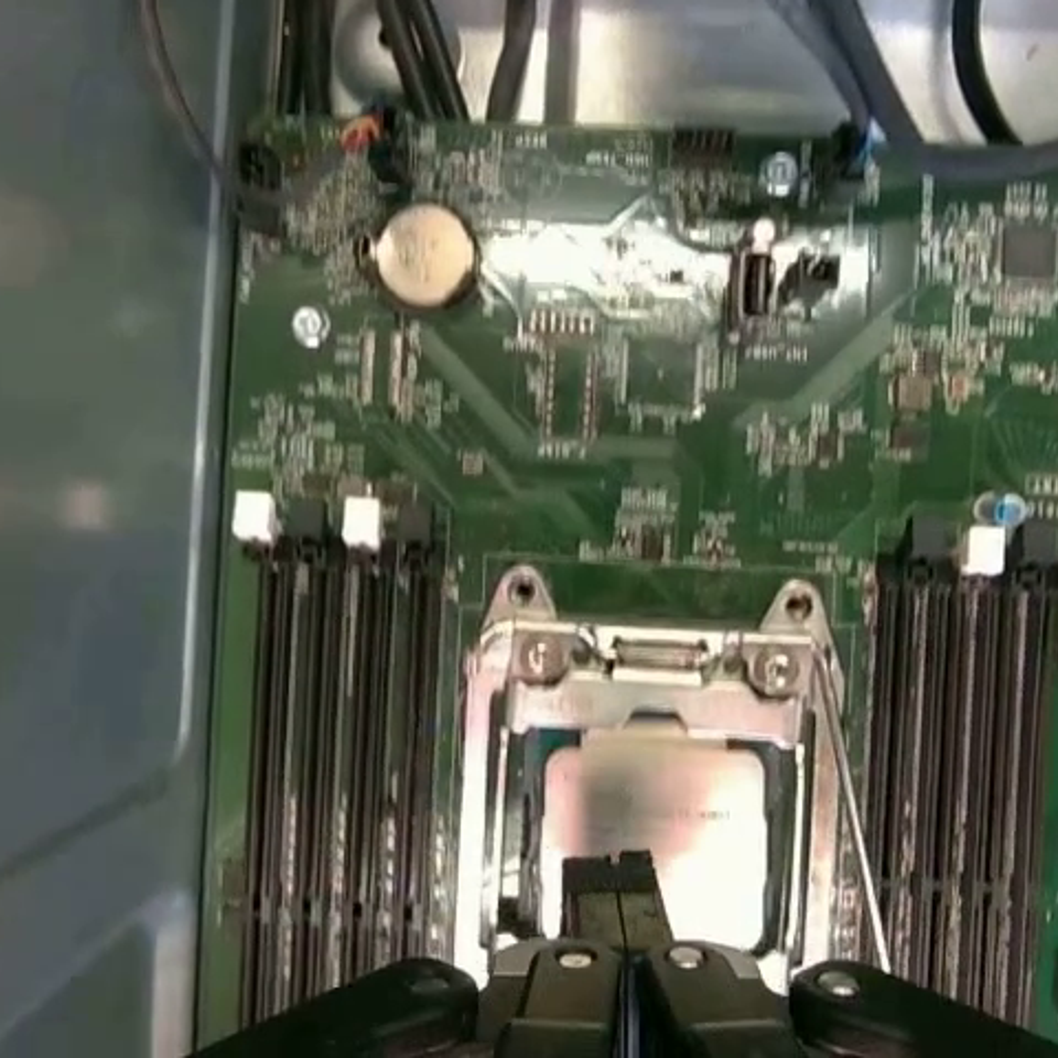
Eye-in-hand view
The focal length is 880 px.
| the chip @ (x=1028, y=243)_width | 1.1 cm |
